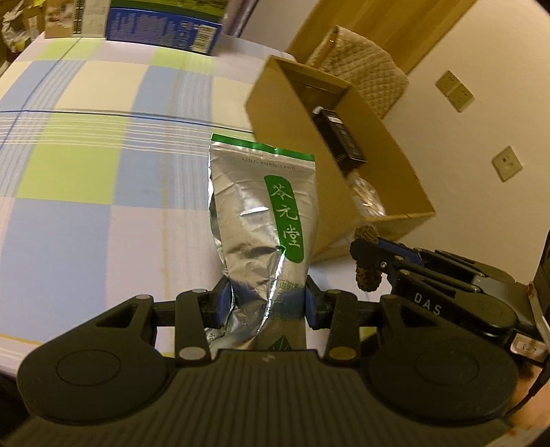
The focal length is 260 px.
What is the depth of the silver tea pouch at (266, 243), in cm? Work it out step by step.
Actual size ≈ 5.4 cm
Opposite edges: (216, 244), (313, 243)
Apparent size = √((313 - 216)² + (244 - 243)²) = 97 px
Distance = focal length × actual size / apparent size = 260 × 5.4 / 97 = 14.5 cm
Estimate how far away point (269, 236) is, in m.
0.134
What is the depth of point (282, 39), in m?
0.788
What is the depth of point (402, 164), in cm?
41.8
